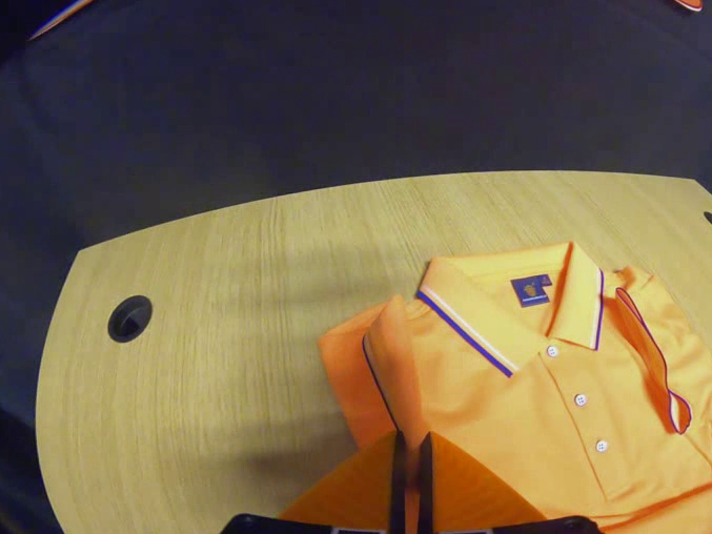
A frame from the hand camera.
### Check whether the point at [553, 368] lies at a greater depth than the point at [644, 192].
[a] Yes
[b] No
b

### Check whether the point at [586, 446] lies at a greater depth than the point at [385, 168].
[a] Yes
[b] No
b

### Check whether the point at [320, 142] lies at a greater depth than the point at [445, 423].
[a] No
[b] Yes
b

